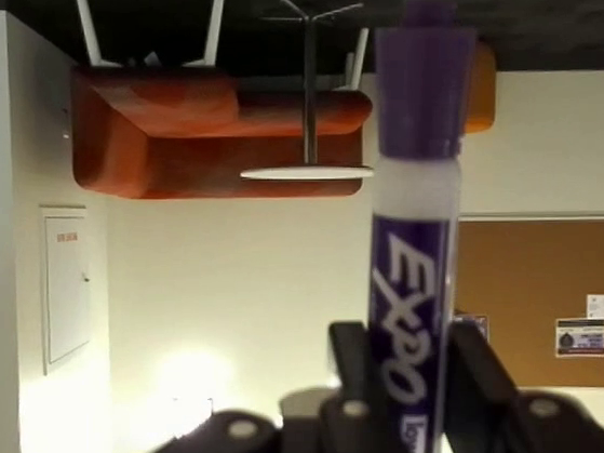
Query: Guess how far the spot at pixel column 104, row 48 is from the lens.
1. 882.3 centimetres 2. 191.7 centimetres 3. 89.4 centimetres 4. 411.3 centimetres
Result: 4
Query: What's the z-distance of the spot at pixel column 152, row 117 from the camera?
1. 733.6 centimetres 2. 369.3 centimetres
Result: 2
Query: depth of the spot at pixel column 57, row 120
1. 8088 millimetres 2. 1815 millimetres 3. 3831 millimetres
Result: 3
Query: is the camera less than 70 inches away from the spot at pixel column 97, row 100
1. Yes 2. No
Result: 2
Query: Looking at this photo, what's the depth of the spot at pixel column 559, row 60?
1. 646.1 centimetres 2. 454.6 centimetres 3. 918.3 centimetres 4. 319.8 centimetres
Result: 2
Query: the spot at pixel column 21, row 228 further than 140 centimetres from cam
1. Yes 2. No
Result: 1
